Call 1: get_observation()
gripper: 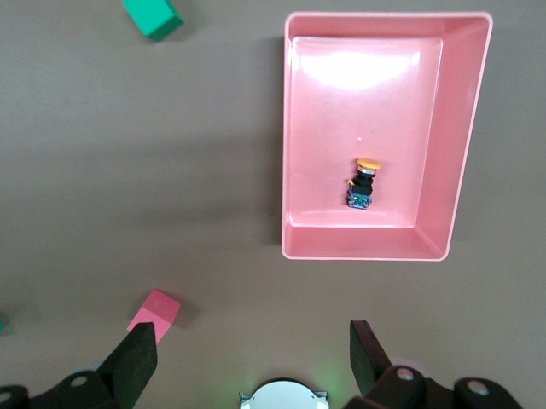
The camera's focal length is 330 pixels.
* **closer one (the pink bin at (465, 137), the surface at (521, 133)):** The pink bin at (465, 137).
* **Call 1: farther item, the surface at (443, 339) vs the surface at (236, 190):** The surface at (443, 339).
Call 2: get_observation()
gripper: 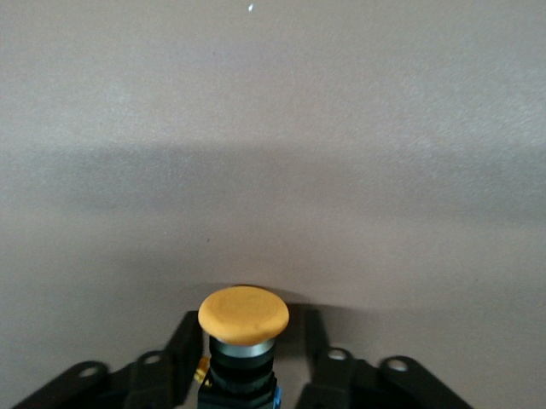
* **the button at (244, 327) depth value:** 13.1cm.
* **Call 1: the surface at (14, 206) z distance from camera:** 57.9cm.
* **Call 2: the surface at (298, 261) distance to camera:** 15.6cm.
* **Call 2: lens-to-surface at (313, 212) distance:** 15.1cm.
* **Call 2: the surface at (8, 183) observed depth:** 16.7cm.
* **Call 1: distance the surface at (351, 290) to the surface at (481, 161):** 31.3cm.
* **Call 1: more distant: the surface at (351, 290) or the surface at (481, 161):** The surface at (351, 290).
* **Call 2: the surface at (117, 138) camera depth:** 15.3cm.
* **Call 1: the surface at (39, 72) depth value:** 50.6cm.
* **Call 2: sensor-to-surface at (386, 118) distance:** 14.1cm.
